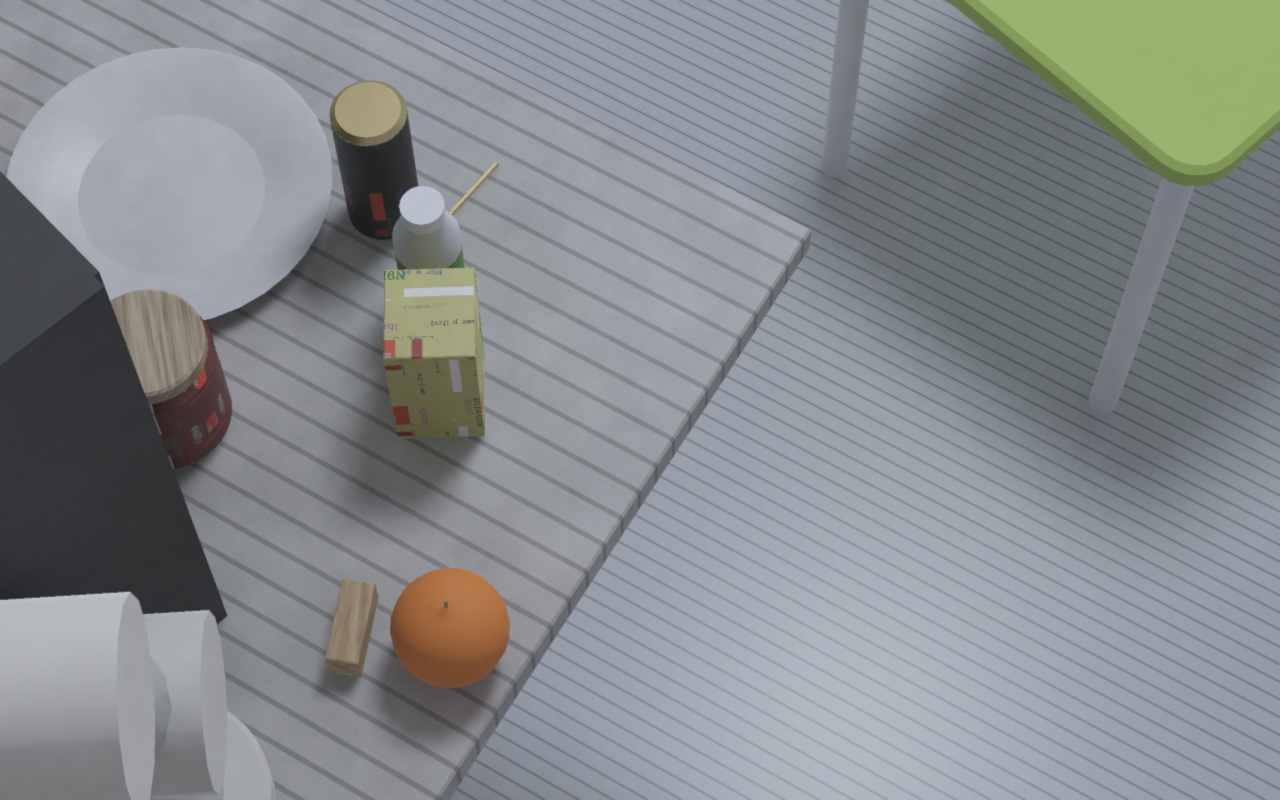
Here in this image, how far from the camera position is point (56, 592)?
1545 millimetres

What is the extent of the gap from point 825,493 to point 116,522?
1.139 m

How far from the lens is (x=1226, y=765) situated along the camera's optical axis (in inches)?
95.97

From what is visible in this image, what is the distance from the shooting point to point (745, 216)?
1890 mm

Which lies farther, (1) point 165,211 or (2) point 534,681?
(2) point 534,681

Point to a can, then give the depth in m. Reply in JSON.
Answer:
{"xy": [373, 154], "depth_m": 1.775}

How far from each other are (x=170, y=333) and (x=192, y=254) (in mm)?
162

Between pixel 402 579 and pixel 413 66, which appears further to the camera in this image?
pixel 413 66

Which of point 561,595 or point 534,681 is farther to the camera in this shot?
point 534,681

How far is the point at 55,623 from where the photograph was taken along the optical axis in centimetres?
121.9

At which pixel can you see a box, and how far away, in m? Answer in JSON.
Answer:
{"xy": [434, 352], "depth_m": 1.705}

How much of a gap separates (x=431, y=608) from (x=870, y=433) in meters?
0.996

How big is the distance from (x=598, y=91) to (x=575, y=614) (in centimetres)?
60.3

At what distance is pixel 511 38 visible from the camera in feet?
9.230

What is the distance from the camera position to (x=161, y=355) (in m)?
1.714

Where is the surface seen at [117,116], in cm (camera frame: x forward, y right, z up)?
(192.2, -38.6, 20.9)

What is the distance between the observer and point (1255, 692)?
2471 millimetres

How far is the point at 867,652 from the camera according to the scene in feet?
8.169

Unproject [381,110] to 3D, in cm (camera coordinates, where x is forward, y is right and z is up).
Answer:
(177.3, -17.6, 19.7)
